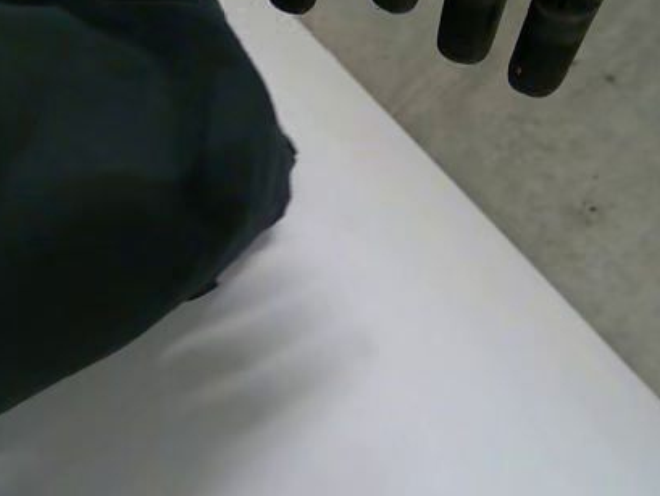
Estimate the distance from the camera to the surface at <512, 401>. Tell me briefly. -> Its depth is about 0.415 m.
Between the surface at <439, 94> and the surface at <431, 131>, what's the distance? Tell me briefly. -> I'd say 0.039 m.
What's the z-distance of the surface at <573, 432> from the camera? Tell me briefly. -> The surface at <573, 432> sits about 0.441 m away.
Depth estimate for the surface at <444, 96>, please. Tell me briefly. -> That's 0.667 m.
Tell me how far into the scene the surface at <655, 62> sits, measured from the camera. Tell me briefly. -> Around 0.571 m.
